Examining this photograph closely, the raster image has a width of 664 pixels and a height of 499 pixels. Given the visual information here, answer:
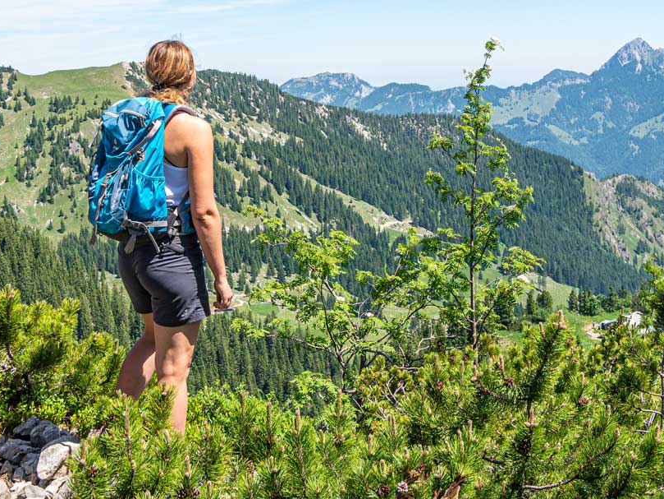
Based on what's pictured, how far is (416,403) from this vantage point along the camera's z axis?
17.5 feet

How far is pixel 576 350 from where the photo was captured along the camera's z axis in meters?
8.61

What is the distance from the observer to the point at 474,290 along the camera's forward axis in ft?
48.9

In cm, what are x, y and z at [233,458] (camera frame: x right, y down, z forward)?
(-61, 131, 466)

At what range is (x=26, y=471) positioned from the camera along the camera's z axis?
6900 millimetres

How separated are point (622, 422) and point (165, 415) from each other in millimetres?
4785

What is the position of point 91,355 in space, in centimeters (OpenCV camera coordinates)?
(-281, 124, 879)

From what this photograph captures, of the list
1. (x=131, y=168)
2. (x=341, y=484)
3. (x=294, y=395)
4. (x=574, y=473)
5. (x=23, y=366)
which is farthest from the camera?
(x=294, y=395)

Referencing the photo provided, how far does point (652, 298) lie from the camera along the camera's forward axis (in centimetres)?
775

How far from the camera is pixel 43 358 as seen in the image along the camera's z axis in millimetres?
8372

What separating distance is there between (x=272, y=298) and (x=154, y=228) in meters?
9.03

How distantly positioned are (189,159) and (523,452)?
323 centimetres

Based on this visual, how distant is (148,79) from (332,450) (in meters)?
3.45

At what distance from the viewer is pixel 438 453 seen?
4054 millimetres

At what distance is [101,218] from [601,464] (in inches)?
164

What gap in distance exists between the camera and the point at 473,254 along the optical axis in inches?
579

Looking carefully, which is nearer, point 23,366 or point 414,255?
point 23,366

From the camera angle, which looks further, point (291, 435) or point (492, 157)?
point (492, 157)

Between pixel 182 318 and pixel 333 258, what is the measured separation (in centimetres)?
815

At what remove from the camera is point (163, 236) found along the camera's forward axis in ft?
19.5

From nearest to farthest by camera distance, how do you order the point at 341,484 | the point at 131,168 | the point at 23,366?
the point at 341,484, the point at 131,168, the point at 23,366

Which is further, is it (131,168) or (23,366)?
(23,366)

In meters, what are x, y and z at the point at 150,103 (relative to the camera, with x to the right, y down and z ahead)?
(-1.42, -1.15, 5.89)
